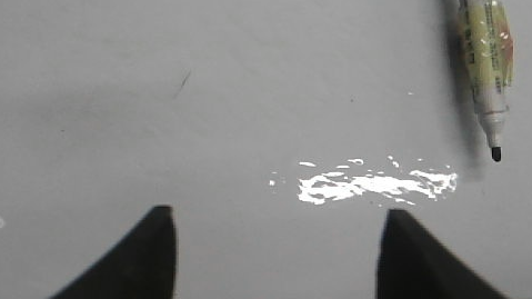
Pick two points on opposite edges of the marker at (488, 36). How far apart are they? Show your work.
Actual span ≈ 2.5 cm
Opposite edges: (460, 42), (508, 32)
Span in the image = sqrt((508 - 460)^2 + (42 - 32)^2) = 49 px
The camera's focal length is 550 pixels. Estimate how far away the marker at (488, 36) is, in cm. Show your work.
Depth = focal length * actual span / span in the image = 550 * 2.5 / 49 = 28.1 cm
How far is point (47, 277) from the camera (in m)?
0.279
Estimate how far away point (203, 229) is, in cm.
28.7
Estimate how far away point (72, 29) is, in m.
0.295
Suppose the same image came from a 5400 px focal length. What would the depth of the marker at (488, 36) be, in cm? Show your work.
Depth = focal length * actual span / span in the image = 5400 * 2.5 / 49 = 275.5 cm
